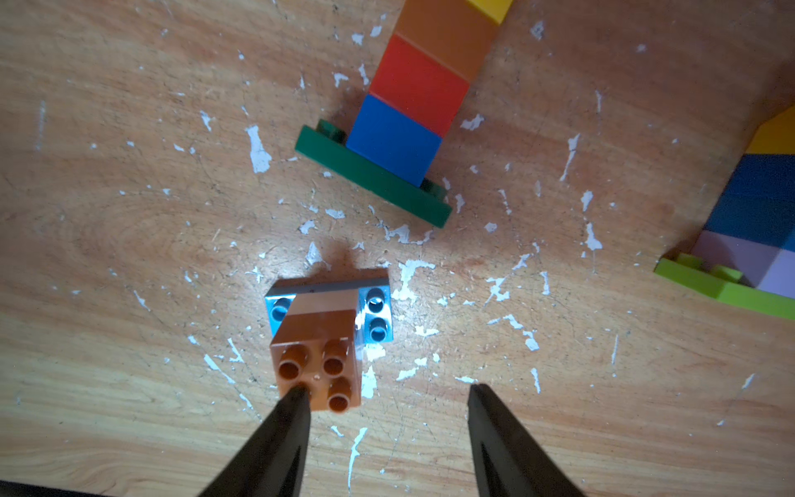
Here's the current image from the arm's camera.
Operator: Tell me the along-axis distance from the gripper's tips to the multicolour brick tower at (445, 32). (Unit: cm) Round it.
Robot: 5 centimeters from the fingertips.
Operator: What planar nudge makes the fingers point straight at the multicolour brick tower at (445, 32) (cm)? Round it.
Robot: It needs 2 centimeters to the right and 11 centimeters up.
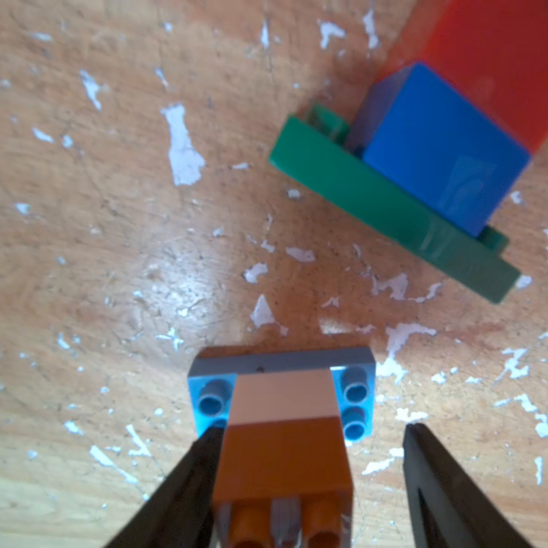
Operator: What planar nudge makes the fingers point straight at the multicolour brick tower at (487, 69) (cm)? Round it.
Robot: It needs 3 centimeters to the right and 9 centimeters up.
